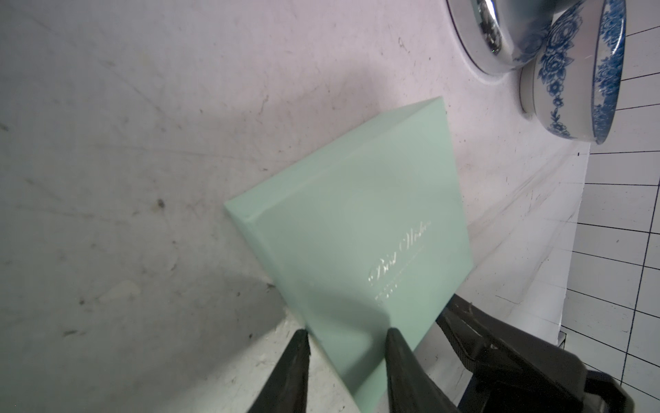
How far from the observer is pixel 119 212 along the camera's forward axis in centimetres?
6.9

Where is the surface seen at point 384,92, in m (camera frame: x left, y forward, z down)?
(-0.027, 0.124, -0.057)

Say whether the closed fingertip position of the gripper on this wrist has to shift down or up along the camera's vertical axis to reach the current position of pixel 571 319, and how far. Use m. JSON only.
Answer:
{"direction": "down", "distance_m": 0.192}

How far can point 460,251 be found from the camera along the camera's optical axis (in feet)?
0.402

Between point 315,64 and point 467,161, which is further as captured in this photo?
point 467,161

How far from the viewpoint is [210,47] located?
0.078 metres

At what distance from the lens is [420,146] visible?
95 millimetres

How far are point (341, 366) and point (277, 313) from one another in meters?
0.036

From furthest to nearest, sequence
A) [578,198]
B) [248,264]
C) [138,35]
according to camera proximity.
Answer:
[578,198] > [248,264] > [138,35]

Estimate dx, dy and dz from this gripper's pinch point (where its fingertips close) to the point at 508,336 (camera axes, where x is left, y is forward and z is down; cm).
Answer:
(-9.3, 2.8, 1.5)

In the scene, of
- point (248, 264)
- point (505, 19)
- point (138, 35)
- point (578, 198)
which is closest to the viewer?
point (138, 35)

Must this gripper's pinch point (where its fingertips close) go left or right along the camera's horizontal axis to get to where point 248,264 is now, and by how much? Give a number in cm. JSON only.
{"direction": "left", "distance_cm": 3.5}

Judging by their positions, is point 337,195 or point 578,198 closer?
point 337,195

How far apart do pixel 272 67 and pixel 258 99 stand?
1.3 cm

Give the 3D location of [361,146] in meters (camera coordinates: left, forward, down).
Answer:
(-0.009, 0.079, -0.019)

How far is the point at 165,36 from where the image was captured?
7.0 cm

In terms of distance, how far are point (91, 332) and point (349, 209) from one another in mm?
85

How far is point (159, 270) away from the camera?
76 mm

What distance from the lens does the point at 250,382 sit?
10.0 centimetres

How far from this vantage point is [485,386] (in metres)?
0.148

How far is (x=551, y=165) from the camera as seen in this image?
318 millimetres

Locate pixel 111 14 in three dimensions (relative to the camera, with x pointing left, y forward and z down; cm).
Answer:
(6.1, 6.3, -4.9)

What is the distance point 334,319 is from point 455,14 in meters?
0.185

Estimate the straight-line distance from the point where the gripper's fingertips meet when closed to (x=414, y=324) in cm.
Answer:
3.8

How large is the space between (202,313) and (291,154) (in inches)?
2.62

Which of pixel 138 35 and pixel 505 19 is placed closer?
pixel 138 35

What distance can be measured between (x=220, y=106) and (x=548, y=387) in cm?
19.0
